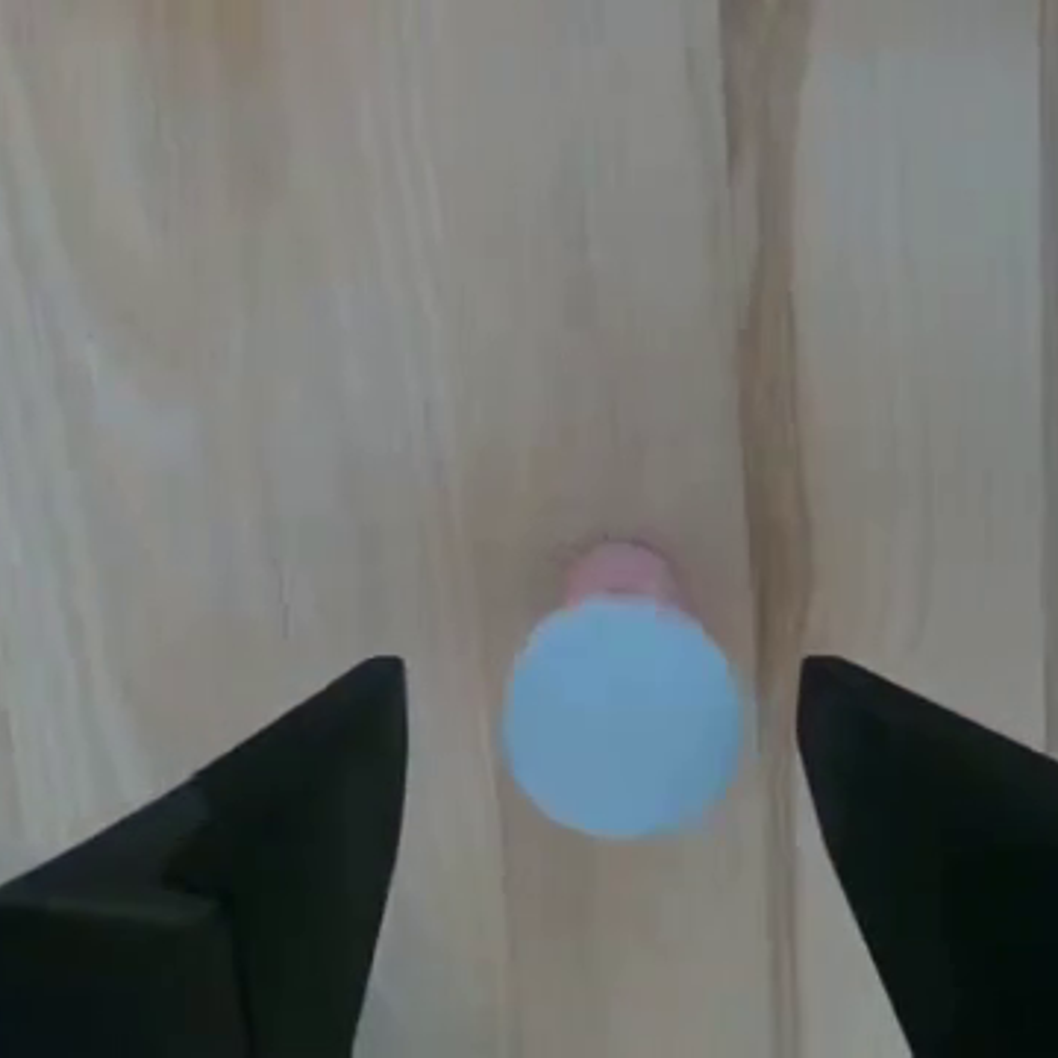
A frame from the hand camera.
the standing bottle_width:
0.026 m
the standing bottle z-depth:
0.099 m
